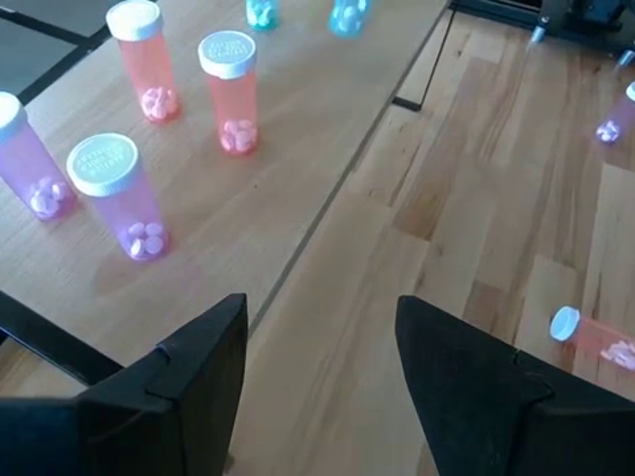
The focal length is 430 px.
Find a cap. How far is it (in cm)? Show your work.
Position in the image: (228, 46)
Opposite edges: (199, 54), (255, 54)
Span in the image = 255 − 199 = 56 px
Real span ≈ 2.6 cm
Depth = focal length × real span ÷ span in the image = 430 × 2.6 ÷ 56 = 20.0 cm
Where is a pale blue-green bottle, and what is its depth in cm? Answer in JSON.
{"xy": [263, 21], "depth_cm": 30.3}
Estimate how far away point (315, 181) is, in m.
0.232
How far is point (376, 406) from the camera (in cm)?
31.0
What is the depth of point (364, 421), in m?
0.305
